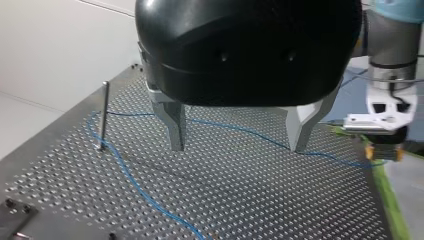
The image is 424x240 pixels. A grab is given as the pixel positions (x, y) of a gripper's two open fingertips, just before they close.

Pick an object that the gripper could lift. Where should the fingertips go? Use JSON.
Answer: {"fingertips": [[98, 97], [111, 94]]}

